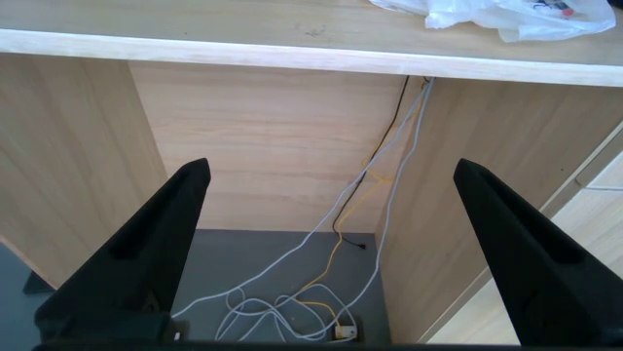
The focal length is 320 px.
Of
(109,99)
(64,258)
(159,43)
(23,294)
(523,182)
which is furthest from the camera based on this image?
(23,294)

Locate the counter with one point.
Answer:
(195, 44)

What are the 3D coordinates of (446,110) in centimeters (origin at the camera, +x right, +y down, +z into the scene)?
(29.9, -17.0, 72.0)

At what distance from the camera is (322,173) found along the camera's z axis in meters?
1.038

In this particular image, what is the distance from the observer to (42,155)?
0.553 metres

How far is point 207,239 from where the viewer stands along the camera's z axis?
1.216m

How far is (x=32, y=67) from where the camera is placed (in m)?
0.517

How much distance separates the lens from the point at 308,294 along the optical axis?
3.662ft

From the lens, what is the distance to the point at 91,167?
0.672 m

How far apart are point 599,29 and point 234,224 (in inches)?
45.27

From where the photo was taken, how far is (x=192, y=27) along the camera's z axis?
0.903ft

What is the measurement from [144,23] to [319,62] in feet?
0.513

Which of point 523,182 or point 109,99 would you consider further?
point 109,99

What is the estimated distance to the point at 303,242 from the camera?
1.231 m

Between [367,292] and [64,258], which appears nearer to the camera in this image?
[64,258]

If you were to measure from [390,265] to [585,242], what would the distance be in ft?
1.982

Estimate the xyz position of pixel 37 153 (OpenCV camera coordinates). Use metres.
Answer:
(-0.467, -0.058, 0.544)

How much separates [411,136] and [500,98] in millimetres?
357
